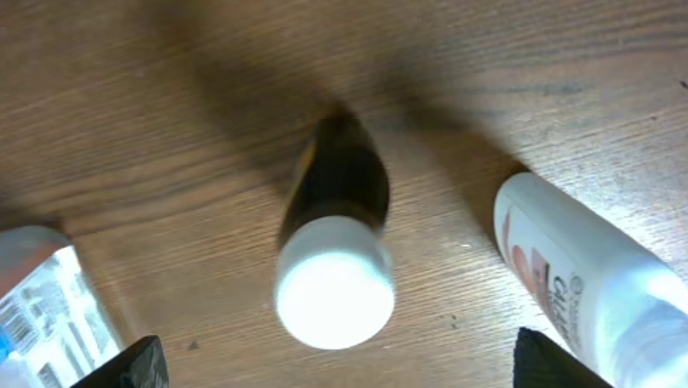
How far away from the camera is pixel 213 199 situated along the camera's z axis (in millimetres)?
222

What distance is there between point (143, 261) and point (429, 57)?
0.561 ft

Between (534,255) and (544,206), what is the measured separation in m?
0.019

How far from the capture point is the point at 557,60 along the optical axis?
0.674ft

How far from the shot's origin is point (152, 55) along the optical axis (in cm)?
19.9

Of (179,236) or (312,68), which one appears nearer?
(312,68)

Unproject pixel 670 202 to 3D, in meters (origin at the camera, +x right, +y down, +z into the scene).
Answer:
(0.157, 0.004, 0.230)

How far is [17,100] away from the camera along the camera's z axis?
0.204 meters

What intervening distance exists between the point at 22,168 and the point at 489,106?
0.222 metres

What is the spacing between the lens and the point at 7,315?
17.1 cm

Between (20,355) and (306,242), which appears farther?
(20,355)

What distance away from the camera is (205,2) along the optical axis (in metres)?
0.193

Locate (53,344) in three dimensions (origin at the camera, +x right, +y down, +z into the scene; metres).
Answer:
(-0.122, 0.063, 0.189)

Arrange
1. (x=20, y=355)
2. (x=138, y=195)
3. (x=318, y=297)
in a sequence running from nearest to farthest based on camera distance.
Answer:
(x=318, y=297) → (x=20, y=355) → (x=138, y=195)

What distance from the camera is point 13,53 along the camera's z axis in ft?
0.647

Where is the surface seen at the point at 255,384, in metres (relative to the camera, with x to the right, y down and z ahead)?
(-0.051, 0.108, 0.262)

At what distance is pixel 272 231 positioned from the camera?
229 mm

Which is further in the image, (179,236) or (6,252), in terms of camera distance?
(179,236)

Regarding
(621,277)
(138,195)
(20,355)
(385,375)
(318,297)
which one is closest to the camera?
(318,297)

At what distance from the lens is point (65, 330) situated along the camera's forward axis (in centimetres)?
19.7

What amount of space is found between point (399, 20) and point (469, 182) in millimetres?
81

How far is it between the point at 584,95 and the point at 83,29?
0.729 ft

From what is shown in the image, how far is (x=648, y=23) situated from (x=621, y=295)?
13.0cm
